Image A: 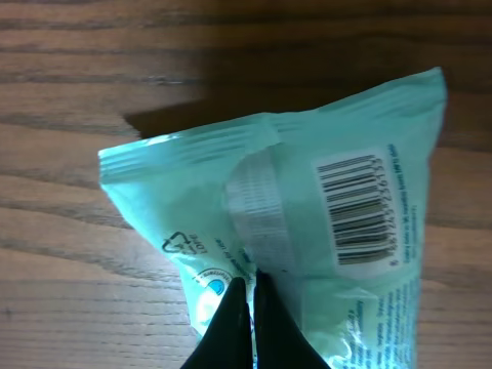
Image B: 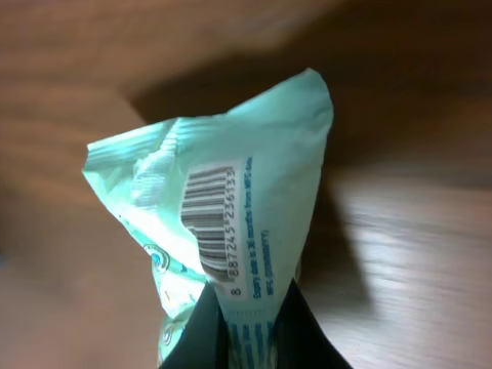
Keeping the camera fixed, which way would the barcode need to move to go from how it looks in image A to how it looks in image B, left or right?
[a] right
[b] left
[b]
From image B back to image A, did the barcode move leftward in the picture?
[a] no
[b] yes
[a]
